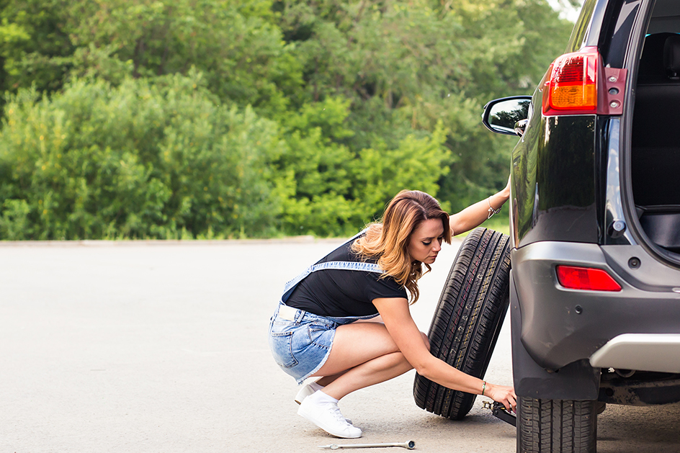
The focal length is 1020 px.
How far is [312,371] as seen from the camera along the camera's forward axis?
4848 millimetres

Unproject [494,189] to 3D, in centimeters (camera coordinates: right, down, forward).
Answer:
(715, -170, 4698)

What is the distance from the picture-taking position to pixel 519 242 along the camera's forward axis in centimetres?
370

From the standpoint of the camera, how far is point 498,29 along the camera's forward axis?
153ft

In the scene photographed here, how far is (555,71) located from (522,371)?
107 centimetres

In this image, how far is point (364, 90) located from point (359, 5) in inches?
159

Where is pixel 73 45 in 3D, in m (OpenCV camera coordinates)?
(-9.30, -6.32, 35.71)

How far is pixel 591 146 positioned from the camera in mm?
3343

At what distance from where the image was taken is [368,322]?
4896 millimetres

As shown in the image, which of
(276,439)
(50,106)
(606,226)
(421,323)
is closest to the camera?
(606,226)

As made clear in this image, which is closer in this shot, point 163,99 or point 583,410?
point 583,410

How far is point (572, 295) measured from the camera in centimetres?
328

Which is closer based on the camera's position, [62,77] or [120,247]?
[120,247]

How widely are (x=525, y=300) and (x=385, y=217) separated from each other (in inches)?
50.5

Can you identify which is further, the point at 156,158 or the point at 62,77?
the point at 62,77

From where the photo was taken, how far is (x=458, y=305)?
4752 mm

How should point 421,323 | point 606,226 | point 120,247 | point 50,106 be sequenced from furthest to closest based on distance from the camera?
1. point 50,106
2. point 120,247
3. point 421,323
4. point 606,226

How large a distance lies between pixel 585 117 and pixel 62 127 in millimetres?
23982

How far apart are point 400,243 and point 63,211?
2232 centimetres

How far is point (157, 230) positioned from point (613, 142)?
76.7ft

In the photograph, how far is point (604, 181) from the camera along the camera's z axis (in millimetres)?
3314

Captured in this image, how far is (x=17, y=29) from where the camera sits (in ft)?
116

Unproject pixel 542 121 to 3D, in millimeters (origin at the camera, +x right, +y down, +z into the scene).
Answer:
(701, -365, 3527)
